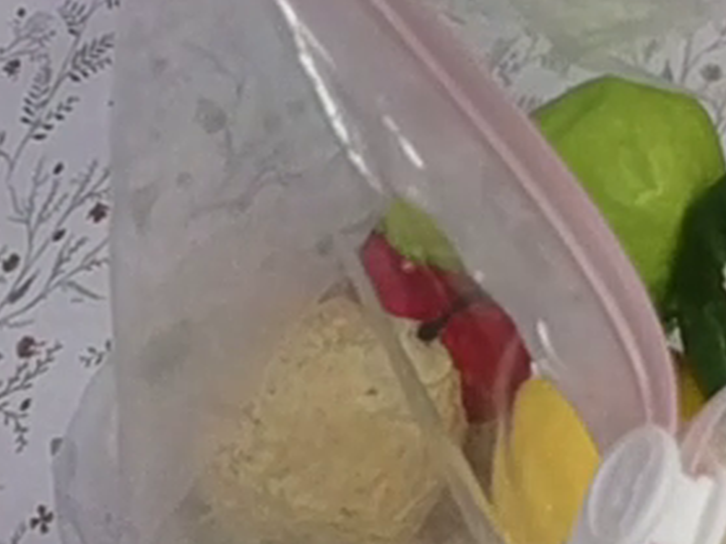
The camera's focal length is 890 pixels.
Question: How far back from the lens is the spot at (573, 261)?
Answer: Somewhere near 8 centimeters.

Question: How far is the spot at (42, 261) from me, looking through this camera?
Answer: About 44 centimeters.

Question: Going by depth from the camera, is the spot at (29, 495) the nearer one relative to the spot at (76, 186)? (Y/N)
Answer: Y

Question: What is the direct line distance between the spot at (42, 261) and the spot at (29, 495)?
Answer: Close to 12 centimeters.

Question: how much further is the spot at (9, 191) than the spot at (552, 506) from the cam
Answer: 27 centimeters, approximately.

